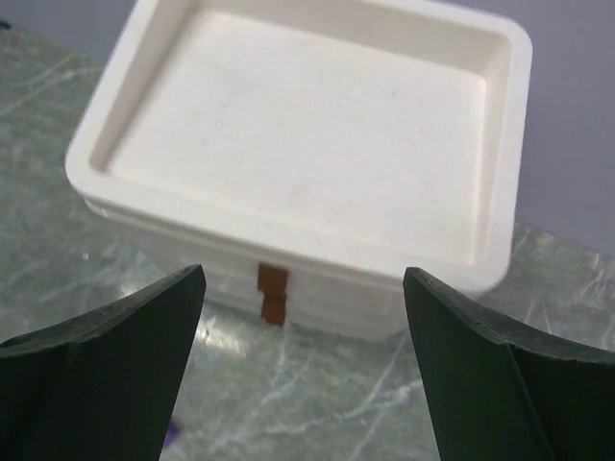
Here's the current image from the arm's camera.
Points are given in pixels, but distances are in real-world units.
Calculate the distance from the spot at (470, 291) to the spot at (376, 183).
About 3.5 inches
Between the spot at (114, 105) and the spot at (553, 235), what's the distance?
About 21.3 inches
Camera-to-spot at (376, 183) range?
About 9.7 inches
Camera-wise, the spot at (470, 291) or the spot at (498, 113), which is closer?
The spot at (470, 291)
